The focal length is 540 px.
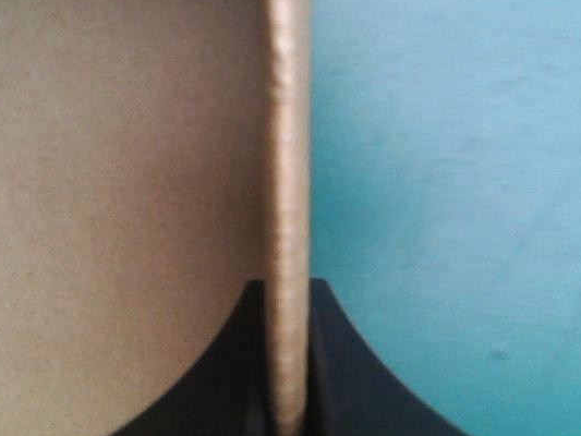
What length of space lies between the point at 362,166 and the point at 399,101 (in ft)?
0.079

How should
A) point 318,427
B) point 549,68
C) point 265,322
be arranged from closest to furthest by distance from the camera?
point 318,427 < point 265,322 < point 549,68

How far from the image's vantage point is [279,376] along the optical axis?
87 mm

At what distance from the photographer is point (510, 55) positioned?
0.168 m

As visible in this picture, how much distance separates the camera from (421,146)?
0.581 ft

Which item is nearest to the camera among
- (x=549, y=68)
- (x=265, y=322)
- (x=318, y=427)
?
(x=318, y=427)

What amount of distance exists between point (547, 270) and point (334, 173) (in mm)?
79

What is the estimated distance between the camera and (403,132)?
0.577 feet

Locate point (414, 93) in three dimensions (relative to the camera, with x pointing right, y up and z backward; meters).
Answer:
(0.040, 0.040, -0.172)

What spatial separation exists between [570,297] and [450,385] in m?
0.051

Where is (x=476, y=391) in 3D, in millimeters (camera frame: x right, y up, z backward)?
(65, -60, -196)

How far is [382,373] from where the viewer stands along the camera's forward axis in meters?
0.085

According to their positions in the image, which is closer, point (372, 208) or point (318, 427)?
point (318, 427)

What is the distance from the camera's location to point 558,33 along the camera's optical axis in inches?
6.53

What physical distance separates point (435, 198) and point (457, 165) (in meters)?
0.013

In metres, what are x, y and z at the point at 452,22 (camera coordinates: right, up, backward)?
(0.051, 0.061, -0.166)

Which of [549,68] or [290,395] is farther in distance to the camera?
[549,68]

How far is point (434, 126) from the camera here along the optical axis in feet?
0.576

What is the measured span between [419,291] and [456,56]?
0.259ft

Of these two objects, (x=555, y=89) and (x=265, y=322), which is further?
(x=555, y=89)

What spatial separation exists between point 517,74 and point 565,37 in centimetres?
1.8

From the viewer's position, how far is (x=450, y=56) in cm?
16.9

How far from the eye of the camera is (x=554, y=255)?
0.185 metres
